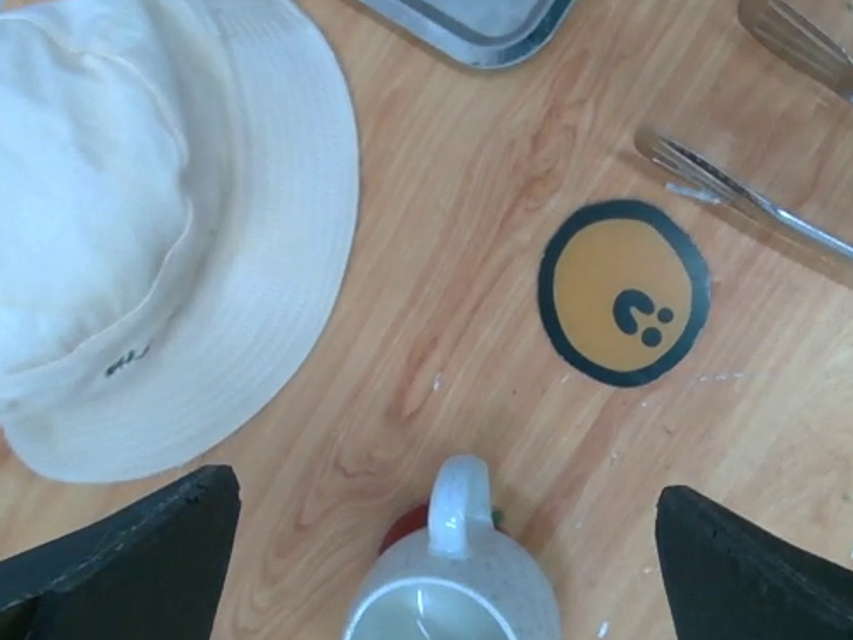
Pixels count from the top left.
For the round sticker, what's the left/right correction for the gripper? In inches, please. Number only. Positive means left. -3.3
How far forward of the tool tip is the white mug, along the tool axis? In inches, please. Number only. 2.9
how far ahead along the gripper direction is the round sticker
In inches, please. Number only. 8.0
